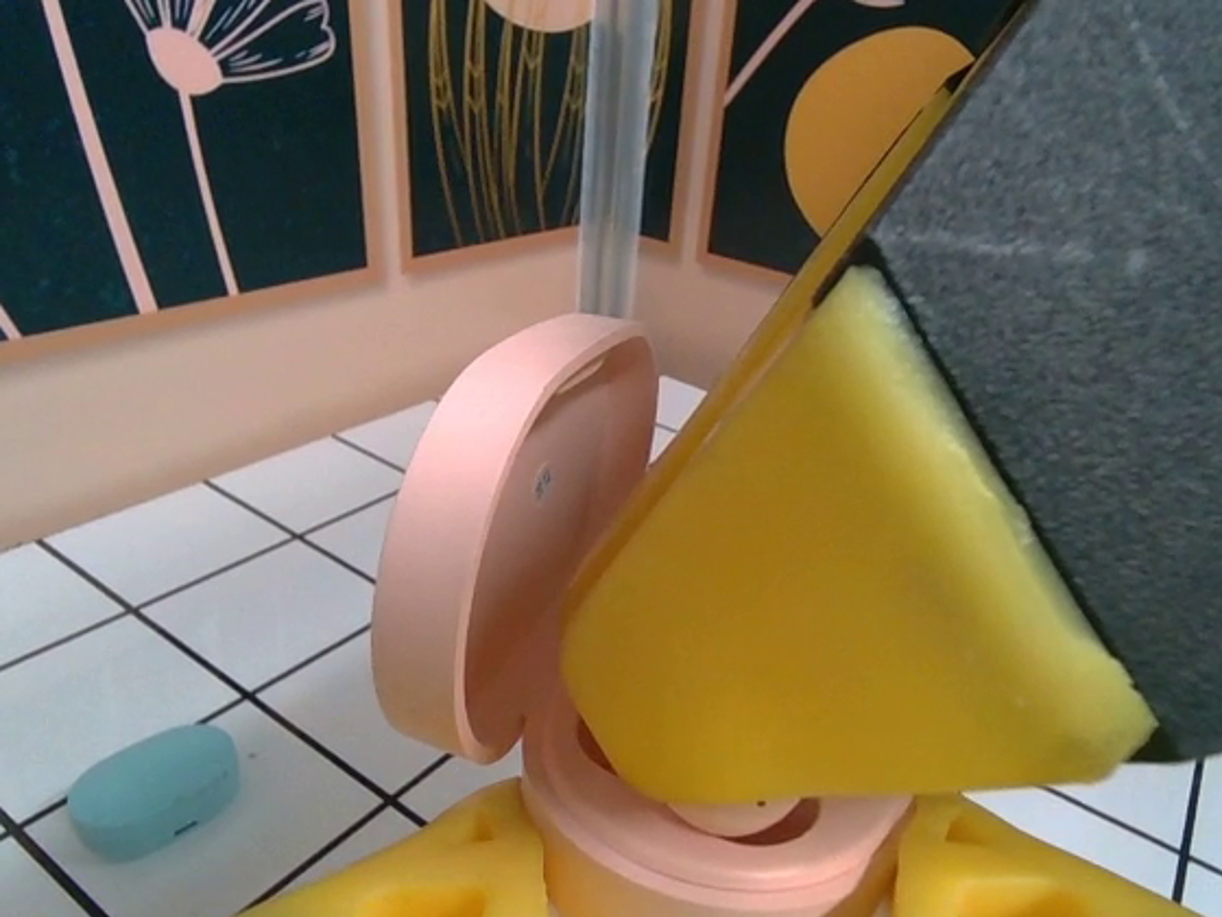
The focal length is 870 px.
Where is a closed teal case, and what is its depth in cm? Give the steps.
Position in the image: (153, 789)
Opposite edges: (134, 745), (180, 837)
Size in pixels = √((180 - 134)² + (837 - 745)²) = 103 px
Physical size ≈ 4.3 cm
Depth = focal length × physical size / size in pixels = 870 × 4.3 / 103 = 36.3 cm
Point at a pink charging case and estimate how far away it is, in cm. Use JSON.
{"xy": [701, 883], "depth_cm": 7.1}
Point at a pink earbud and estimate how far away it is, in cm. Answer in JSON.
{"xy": [753, 819], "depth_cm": 7.4}
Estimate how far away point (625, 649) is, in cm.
6.5
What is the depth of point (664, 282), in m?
0.85
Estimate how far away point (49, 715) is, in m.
0.39
